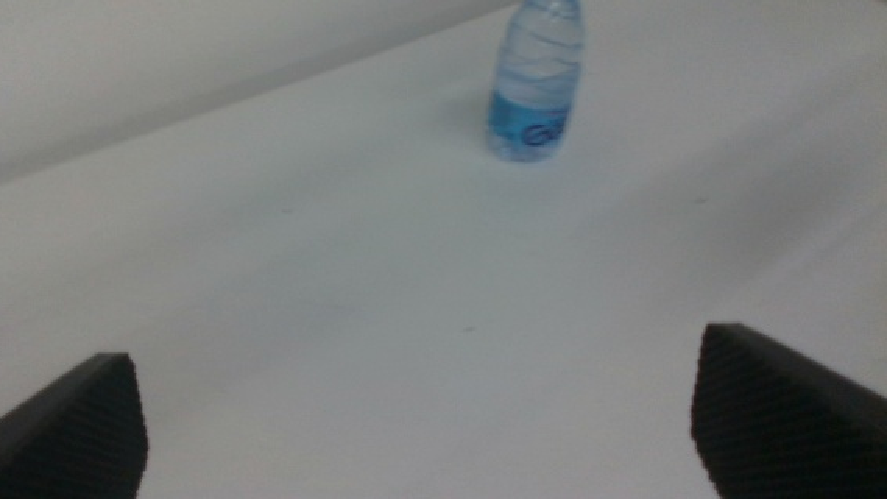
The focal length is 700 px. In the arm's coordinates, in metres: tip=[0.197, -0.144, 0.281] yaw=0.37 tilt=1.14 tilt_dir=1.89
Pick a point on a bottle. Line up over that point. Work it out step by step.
Bottle: at (538, 67)
Where the gripper would land: below the picture
Error right in the picture ≈ 0.128 m
Error up in the picture ≈ 0.371 m
Picture right, in the arm's axes = (cos(yaw), sin(yaw)) = (cos(0.37), sin(0.37)) = (0.932, 0.362)
Picture up, in the arm's axes = (-sin(yaw), cos(yaw)) = (-0.362, 0.932)
Move = error right × picture right + error up × picture up = 0.128 × (0.932, 0.362) + 0.371 × (-0.362, 0.932) = (-0.015, 0.392) m
Goal = tip + move = (0.197, -0.144) + (-0.015, 0.392) = (0.182, 0.248) m
Distance to move = √((-0.015)² + 0.392²) = 0.392 m
Lined up before moving (within 0.02 m)? 0.392 ≥ 0.02, so no
